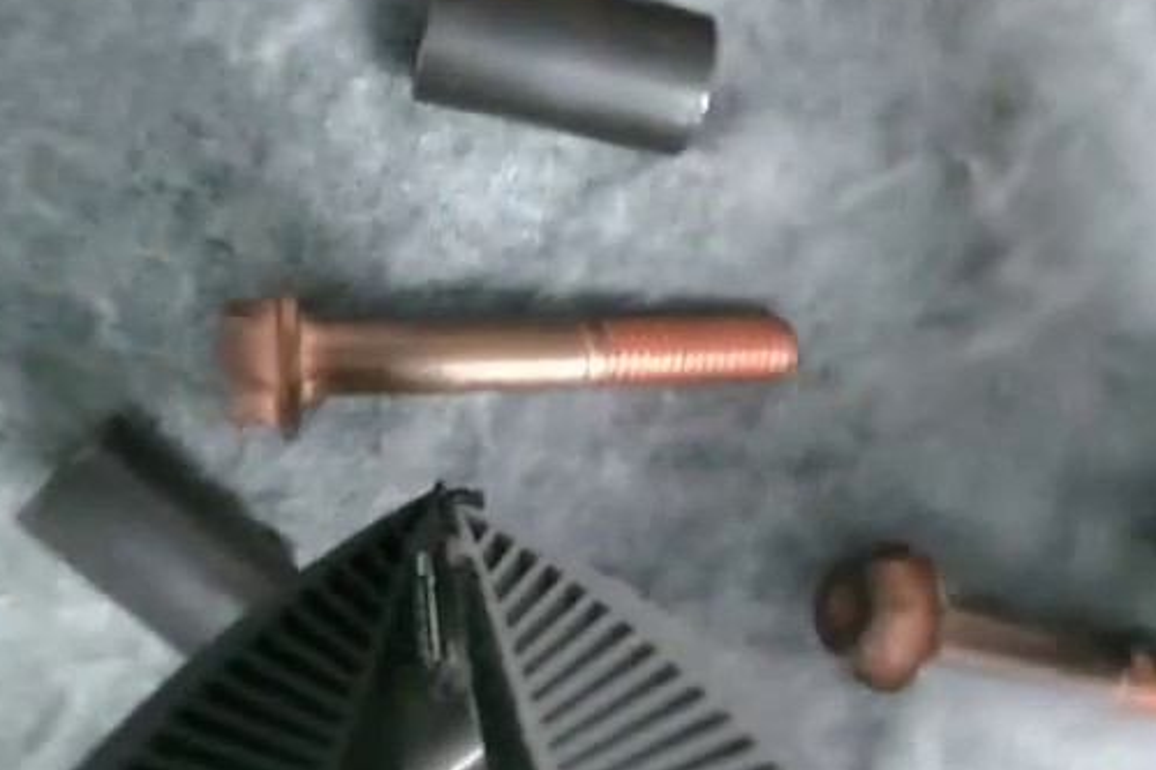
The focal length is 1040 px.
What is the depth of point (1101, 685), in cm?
14.8
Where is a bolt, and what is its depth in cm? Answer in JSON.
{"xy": [505, 354], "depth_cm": 12.8}
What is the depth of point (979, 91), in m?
0.133
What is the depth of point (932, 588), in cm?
13.5
